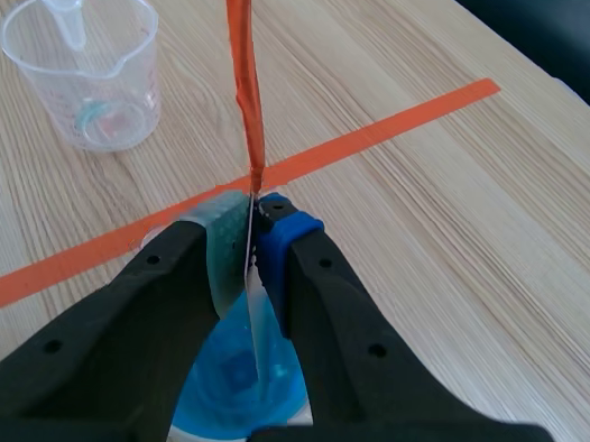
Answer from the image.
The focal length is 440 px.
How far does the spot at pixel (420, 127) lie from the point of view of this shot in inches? 14.6
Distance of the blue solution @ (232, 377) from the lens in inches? 9.5
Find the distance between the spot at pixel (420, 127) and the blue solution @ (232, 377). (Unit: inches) 9.9
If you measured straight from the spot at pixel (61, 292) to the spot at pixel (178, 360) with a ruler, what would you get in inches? 8.4
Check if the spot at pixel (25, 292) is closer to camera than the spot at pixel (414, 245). Yes.
